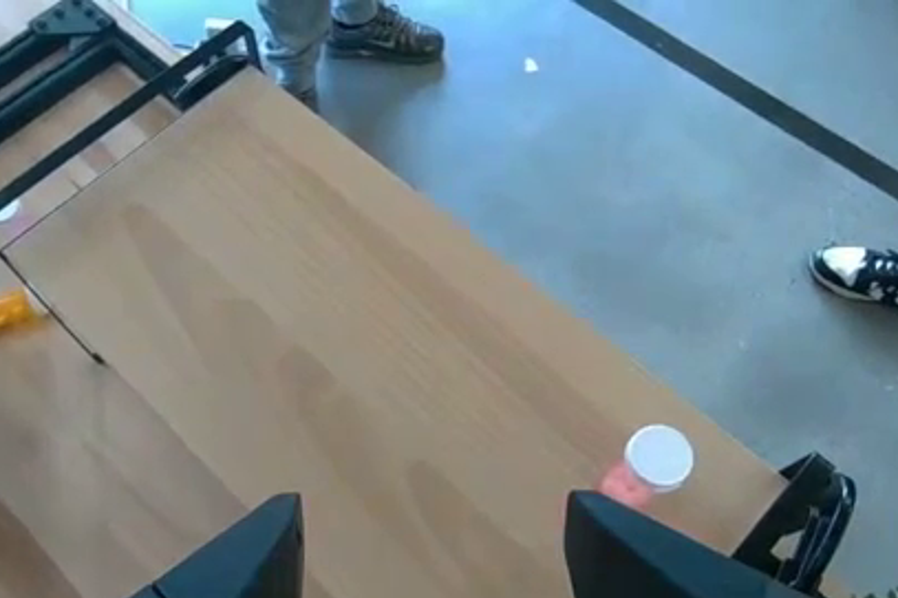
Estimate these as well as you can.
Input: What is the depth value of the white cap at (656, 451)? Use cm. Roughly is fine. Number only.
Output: 29
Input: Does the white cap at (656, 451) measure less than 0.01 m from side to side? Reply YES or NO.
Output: NO
